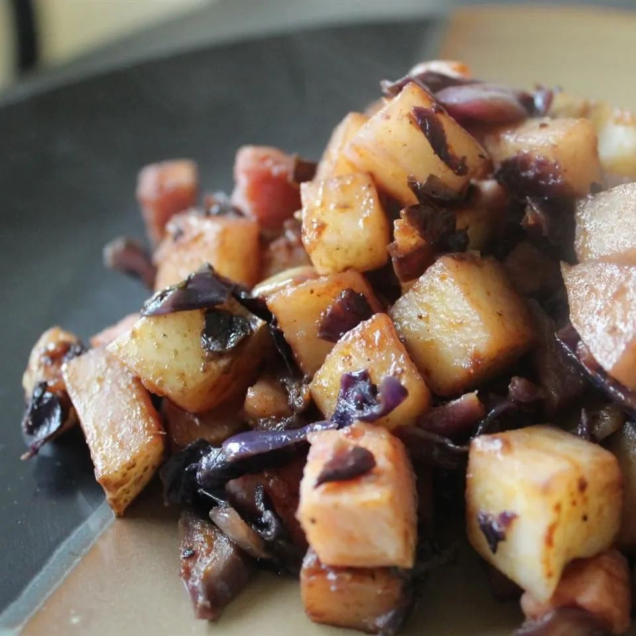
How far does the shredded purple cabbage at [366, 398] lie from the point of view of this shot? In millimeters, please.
173 millimeters
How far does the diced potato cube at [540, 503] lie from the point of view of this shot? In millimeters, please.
158 millimeters
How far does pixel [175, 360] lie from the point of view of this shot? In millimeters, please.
188 millimeters
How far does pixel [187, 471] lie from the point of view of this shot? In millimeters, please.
184 millimeters
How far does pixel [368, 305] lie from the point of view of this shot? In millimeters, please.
186 millimeters
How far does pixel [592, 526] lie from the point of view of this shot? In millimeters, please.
163 millimeters
